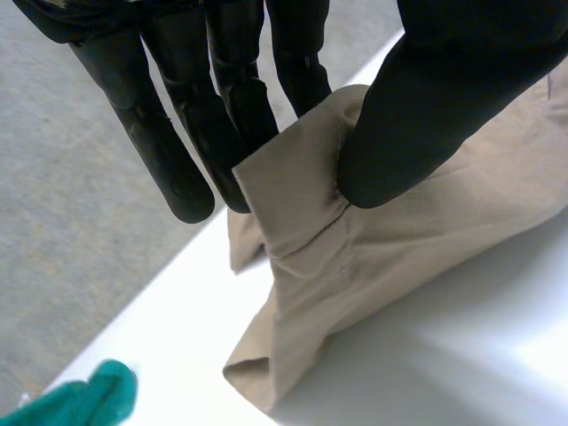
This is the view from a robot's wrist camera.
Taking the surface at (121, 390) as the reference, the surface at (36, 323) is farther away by 21.2 cm.
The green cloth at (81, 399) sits 37.7 cm from the camera.
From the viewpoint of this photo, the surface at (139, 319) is 54.5 cm away.
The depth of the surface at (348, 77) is 82.8 cm.
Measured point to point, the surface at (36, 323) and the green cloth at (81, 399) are 29.5 cm apart.
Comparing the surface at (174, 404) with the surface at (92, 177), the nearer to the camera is the surface at (174, 404).
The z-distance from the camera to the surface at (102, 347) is 56.8 cm.
